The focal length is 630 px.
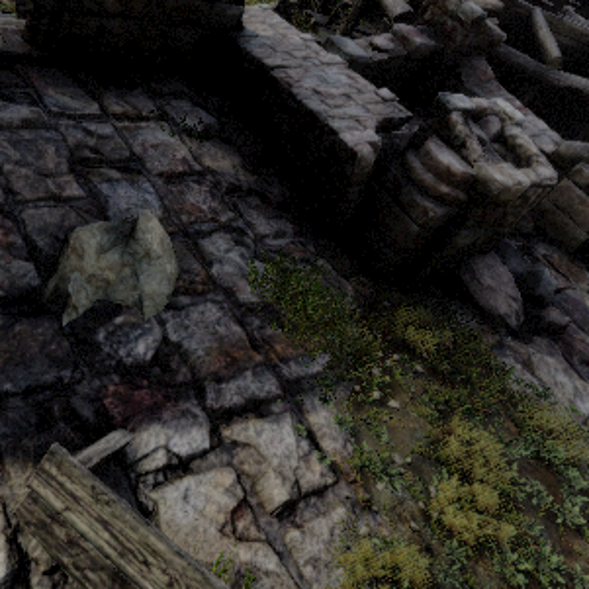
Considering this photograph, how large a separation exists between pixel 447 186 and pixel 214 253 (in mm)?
2882

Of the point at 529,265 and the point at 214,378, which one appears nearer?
the point at 214,378

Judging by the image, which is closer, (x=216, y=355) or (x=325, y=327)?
(x=216, y=355)

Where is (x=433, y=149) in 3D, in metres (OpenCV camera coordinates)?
(1.57, -1.74, 7.79)

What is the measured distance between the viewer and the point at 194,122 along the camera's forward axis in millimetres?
9120

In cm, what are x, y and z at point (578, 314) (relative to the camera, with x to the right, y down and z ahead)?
(411, 24, 1044)

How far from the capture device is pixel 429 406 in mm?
6991

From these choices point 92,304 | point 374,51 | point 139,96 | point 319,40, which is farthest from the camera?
point 319,40

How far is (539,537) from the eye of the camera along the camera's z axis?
21.2 ft

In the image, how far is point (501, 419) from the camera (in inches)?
293

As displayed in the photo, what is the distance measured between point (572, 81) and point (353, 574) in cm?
1722

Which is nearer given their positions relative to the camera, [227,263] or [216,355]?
[216,355]

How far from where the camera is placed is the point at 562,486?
284 inches

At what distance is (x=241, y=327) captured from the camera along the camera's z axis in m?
6.57

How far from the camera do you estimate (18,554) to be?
13.2 feet

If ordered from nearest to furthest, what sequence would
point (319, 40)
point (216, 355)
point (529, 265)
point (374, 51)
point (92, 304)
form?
point (92, 304), point (216, 355), point (529, 265), point (374, 51), point (319, 40)

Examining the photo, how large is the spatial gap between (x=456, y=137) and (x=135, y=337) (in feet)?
15.2

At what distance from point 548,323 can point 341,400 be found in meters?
4.21

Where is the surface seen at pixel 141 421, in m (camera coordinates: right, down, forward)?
(-1.31, 1.06, 5.20)

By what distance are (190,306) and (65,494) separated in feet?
8.64

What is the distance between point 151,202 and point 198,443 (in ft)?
10.4

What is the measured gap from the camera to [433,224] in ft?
26.1

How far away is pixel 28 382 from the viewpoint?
4.87 metres
